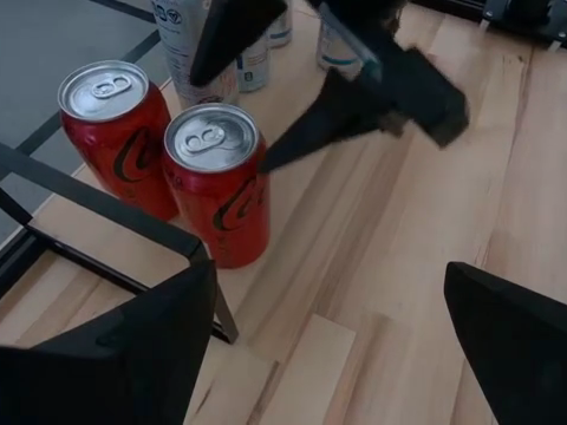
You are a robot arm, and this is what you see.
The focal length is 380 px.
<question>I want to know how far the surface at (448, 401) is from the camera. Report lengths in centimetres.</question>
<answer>30.1 cm</answer>
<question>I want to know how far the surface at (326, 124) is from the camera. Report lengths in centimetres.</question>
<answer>18.3 cm</answer>
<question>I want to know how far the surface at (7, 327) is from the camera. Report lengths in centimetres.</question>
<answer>33.1 cm</answer>
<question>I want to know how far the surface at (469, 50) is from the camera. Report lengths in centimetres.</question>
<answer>54.9 cm</answer>
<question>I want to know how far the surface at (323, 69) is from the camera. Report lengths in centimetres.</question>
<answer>44.6 cm</answer>
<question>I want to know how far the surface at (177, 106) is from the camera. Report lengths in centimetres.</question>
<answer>41.0 cm</answer>
